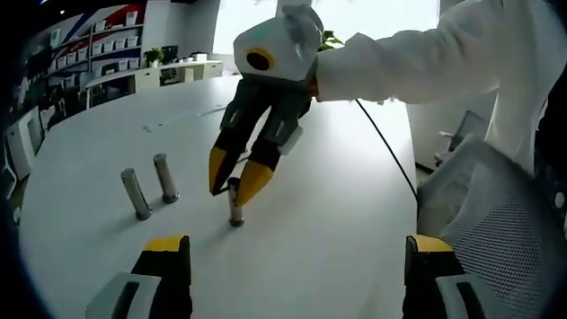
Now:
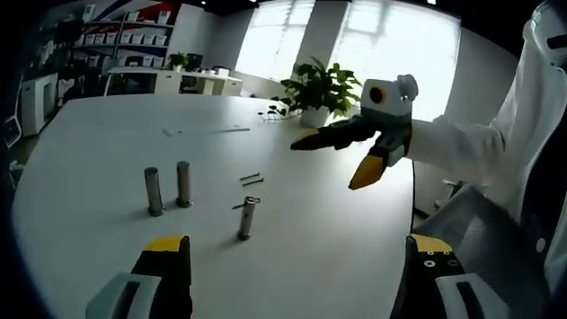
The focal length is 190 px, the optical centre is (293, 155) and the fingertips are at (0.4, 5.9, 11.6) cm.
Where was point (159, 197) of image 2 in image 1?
[142, 198]
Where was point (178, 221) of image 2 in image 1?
[167, 219]
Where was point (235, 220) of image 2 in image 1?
[225, 206]
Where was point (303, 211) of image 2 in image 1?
[297, 182]
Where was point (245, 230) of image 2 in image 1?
[237, 215]
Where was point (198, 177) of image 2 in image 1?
[182, 167]
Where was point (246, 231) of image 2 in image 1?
[239, 216]
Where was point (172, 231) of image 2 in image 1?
[166, 231]
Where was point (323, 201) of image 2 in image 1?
[318, 169]
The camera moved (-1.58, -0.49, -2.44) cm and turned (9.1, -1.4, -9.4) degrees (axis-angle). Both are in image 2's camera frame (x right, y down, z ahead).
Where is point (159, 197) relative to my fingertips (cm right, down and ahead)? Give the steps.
Match in image 1: (142, 198)
Lens distortion: too large to triangulate
Estimated depth ≈ 19.6 cm
Right of the camera ≈ -17.3 cm
Down from the camera ≈ 5.4 cm
Offset = (right, down, depth) − fingertips = (-17.3, 5.4, 19.6) − (0.4, 5.9, 11.6) = (-17.7, -0.5, 8.0) cm
Between the fingers? no
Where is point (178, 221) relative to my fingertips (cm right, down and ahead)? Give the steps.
Match in image 1: (167, 219)
Lens distortion: too large to triangulate
Estimated depth ≈ 20.6 cm
Right of the camera ≈ -15.2 cm
Down from the camera ≈ 8.7 cm
Offset = (right, down, depth) − fingertips = (-15.2, 8.7, 20.6) − (0.4, 5.9, 11.6) = (-15.6, 2.8, 9.0) cm
Between the fingers? no
